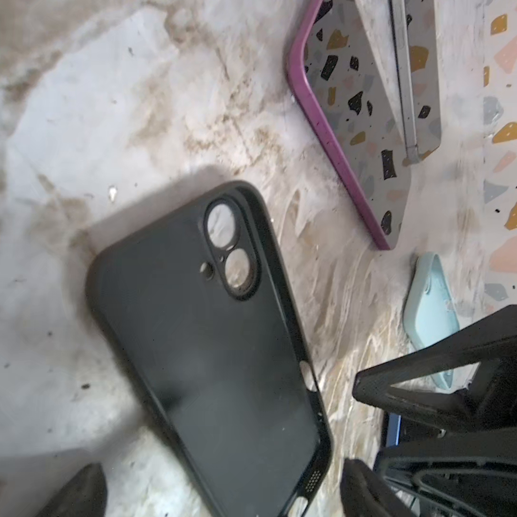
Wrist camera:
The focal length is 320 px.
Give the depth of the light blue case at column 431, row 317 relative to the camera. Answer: 0.310 m
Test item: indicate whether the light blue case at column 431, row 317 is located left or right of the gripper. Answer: right
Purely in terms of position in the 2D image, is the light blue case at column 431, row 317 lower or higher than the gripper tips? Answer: higher
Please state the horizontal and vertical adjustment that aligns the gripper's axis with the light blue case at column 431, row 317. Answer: right by 0.205 m, down by 0.065 m
